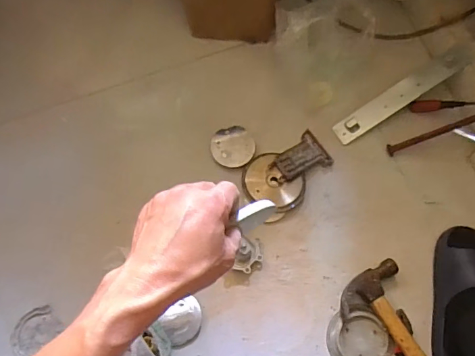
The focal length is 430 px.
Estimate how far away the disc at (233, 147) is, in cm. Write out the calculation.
Edges: (210, 147), (255, 147)
Physical span ≈ 9.0 cm
Span in the image = 255 - 210 = 45 px
Distance = focal length * physical span / span in the image = 430 * 9.0 / 45 = 86.0 cm
